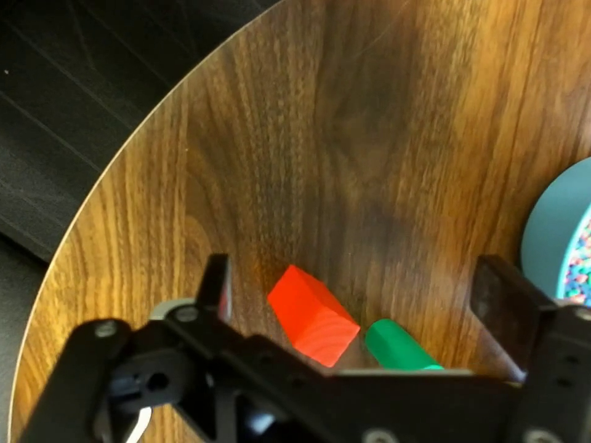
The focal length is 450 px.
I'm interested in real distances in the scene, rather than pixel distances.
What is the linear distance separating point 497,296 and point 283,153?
0.16m

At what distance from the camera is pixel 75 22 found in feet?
3.69

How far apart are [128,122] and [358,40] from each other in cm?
107.3

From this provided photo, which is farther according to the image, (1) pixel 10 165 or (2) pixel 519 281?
(1) pixel 10 165

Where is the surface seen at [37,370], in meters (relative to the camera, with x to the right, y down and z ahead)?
(-0.161, 0.093, 0.271)

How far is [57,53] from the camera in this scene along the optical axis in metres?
1.13

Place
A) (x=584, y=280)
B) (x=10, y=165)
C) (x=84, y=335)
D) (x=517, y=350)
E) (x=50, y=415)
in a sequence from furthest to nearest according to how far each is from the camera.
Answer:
(x=10, y=165) > (x=584, y=280) > (x=517, y=350) > (x=84, y=335) > (x=50, y=415)

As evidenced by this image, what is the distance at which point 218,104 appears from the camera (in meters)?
0.26

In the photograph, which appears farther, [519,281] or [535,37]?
[535,37]

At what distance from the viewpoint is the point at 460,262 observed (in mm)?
347

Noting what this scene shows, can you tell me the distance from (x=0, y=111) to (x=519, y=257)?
1.25 metres

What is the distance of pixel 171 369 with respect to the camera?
0.369ft

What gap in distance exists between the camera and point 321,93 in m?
0.28

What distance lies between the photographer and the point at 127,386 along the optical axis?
0.10 metres

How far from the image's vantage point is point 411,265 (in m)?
0.33

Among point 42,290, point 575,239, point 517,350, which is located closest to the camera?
point 517,350

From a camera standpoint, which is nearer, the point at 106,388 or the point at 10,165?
the point at 106,388

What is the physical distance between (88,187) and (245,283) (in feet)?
3.52

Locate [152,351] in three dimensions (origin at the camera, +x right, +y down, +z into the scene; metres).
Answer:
(-0.035, 0.032, 0.109)

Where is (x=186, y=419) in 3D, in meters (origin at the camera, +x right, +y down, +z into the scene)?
(-0.027, 0.050, 0.111)

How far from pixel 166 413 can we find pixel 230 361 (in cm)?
25.5

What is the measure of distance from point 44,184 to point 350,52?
1165mm

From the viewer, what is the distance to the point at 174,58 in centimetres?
120.0
